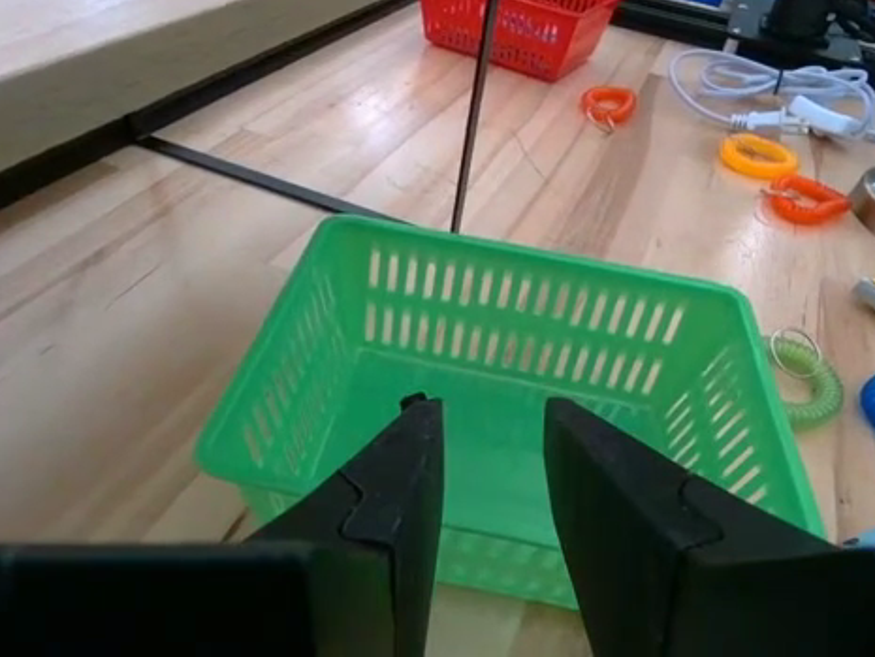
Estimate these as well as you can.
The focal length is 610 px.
How much more must the gripper move forward for its fingers to be level with the green basket near [492, 356]?

5.1 inches

